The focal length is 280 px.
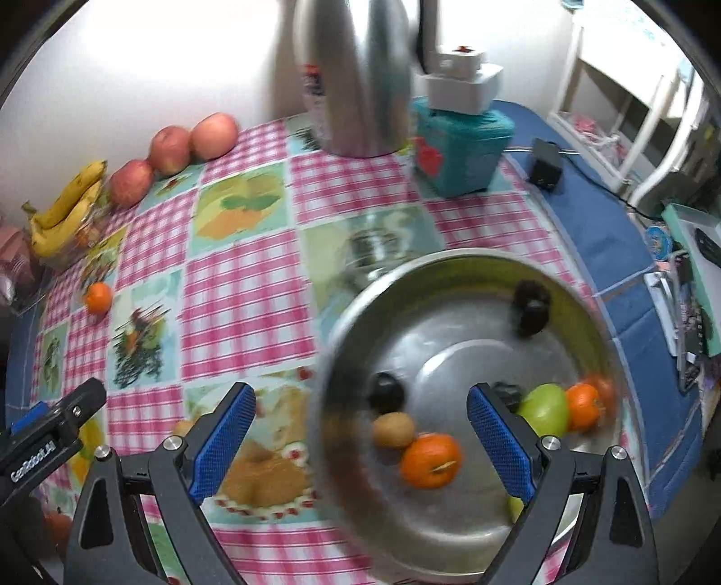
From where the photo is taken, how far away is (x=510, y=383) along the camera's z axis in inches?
7.07

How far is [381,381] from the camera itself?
16.8cm

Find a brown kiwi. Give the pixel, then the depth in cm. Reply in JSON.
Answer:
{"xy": [393, 430], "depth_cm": 15.4}

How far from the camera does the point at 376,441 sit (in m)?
0.160

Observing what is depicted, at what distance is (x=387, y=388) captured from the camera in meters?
0.166

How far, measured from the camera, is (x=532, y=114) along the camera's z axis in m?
0.347

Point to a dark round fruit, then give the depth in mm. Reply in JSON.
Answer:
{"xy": [385, 391], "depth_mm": 165}

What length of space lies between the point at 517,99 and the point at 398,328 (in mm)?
537

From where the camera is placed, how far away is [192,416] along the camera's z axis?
7.16 inches

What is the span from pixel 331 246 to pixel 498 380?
17.4 cm

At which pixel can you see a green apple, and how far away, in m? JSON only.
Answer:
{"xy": [545, 409], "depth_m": 0.137}

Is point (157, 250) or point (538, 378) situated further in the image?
point (157, 250)

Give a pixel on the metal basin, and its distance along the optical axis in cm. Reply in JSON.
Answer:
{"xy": [450, 278], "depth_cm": 19.4}

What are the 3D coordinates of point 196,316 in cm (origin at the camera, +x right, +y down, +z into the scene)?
(-14.5, 0.6, 21.6)

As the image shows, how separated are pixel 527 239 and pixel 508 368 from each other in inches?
5.20

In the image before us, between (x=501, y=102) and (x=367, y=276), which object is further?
(x=501, y=102)

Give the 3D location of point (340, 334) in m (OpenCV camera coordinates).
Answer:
(-0.011, 0.015, 0.169)

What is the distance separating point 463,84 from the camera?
0.477 ft

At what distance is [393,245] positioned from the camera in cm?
23.1

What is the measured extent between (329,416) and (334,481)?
0.041 metres

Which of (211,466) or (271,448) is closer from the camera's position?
(211,466)
